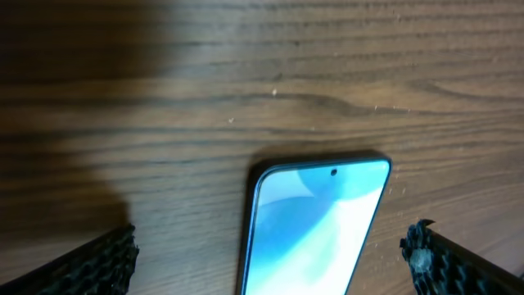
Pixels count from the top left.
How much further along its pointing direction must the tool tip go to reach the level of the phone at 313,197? approx. 28 mm
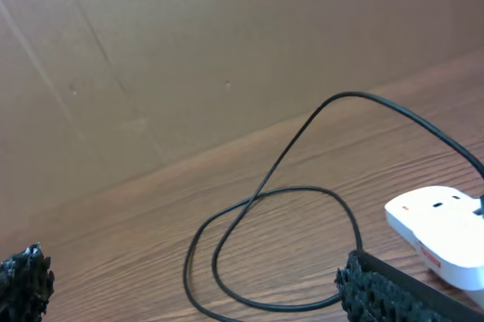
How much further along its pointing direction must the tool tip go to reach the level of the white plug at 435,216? approx. 143 mm
